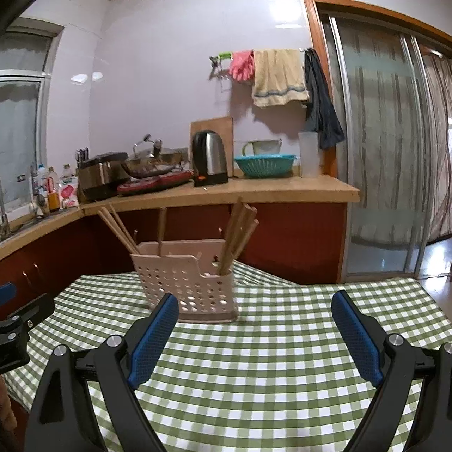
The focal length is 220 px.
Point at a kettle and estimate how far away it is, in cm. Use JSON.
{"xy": [208, 153], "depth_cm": 78.1}
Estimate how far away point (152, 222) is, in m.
0.740
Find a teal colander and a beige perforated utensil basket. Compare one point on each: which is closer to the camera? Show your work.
Teal colander: at (263, 166), depth ≈ 89.2 cm
Beige perforated utensil basket: at (183, 271), depth ≈ 34.1 cm
Depths: 34.1 < 89.2
Answer: beige perforated utensil basket
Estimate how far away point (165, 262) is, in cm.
33.6
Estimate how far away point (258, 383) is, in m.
0.254
